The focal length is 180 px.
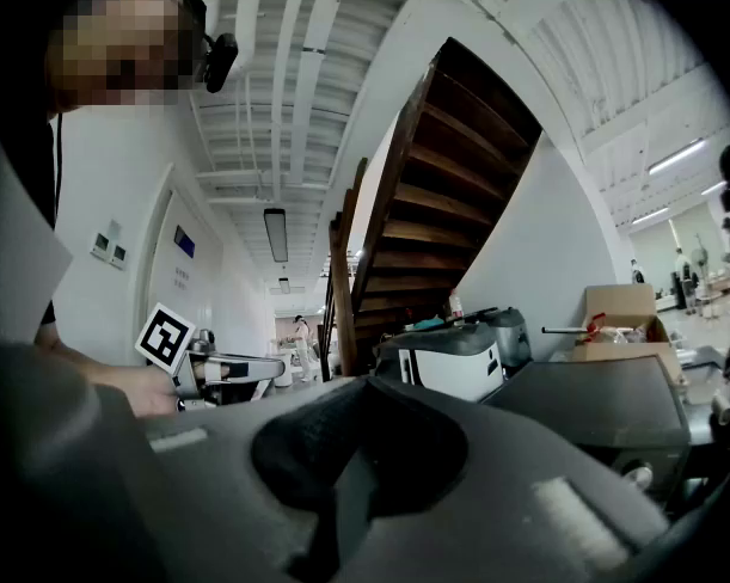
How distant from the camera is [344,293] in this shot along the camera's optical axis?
186.4 centimetres

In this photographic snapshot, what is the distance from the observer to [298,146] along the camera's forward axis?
1.000m

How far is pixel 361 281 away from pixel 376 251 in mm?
328

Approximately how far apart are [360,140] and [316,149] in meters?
0.512

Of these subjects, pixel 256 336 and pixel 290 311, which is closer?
pixel 256 336

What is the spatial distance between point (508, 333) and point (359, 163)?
69.76 inches

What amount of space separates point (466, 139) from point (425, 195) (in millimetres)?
519

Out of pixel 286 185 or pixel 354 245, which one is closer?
pixel 286 185

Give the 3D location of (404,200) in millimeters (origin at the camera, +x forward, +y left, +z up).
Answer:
(1142, -271, 629)

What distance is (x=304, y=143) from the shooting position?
991mm

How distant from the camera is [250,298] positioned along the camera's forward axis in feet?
9.272

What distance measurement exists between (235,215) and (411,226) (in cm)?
208.5

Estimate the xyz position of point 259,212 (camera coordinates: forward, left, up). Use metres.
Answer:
(1.933, 1.300, 0.976)

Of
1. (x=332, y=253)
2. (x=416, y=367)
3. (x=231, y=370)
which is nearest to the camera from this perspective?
(x=231, y=370)

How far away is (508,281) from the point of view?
1.549 m

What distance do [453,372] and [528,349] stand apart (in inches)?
42.32

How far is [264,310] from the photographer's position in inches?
156.50

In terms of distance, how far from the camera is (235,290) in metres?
2.110

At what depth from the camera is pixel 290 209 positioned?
2033 millimetres

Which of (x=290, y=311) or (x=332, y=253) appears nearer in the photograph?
(x=332, y=253)

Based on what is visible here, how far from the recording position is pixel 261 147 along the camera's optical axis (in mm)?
1115

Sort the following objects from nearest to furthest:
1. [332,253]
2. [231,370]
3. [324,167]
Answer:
[231,370] < [324,167] < [332,253]

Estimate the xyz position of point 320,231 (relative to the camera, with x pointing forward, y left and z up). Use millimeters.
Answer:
(2515, 647, 881)
